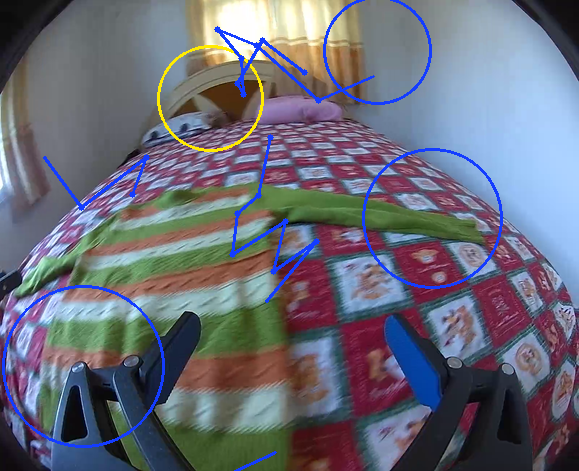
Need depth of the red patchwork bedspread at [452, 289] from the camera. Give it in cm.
23.9 centimetres
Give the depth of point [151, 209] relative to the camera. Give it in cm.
46.3 centimetres
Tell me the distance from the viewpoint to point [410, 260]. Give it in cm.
28.5 centimetres
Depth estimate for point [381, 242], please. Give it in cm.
31.9 centimetres
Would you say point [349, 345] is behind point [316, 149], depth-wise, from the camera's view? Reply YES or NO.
NO
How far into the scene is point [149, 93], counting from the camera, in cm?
130.5 centimetres
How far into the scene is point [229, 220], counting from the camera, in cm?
37.8 centimetres
